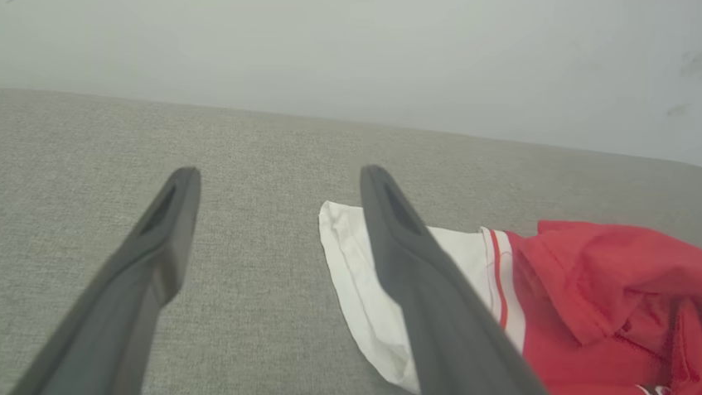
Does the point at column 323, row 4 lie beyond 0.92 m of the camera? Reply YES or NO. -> NO.
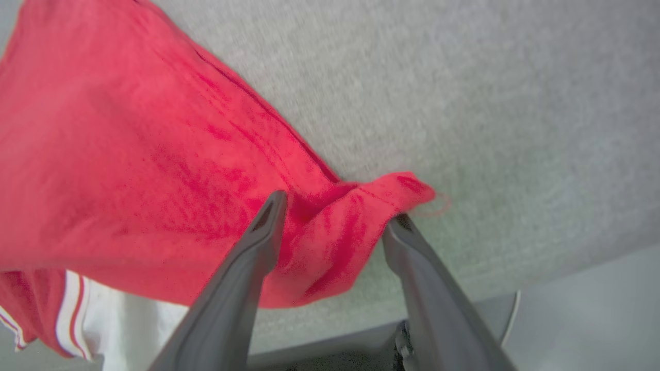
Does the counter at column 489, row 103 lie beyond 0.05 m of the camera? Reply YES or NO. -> YES.
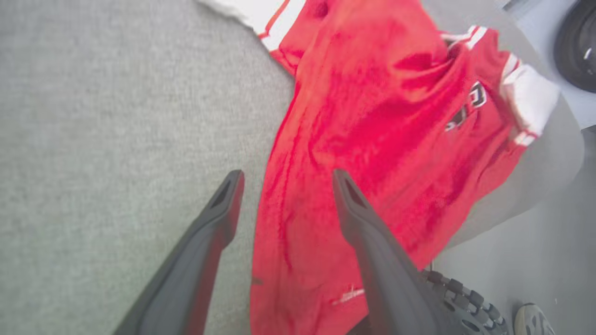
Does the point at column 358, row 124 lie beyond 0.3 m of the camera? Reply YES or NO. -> NO.
